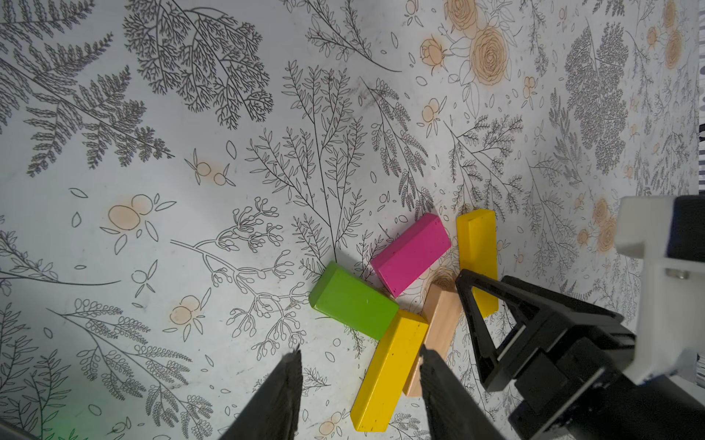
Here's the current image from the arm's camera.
Width of the pink block near [419, 246] greater than 1.5 centimetres?
yes
What is the true length of the pink block near [419, 246], not its size in pixels?
6.1 centimetres
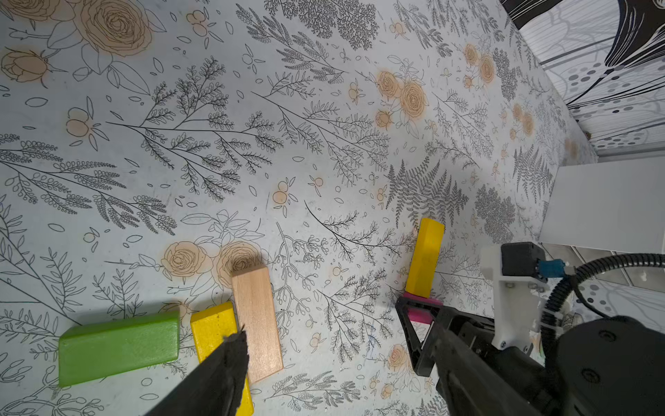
Width of the wood block near [250, 280] greater than 4 centimetres?
no
What is the true length of the wood block near [250, 280], not its size in pixels?
9.2 centimetres
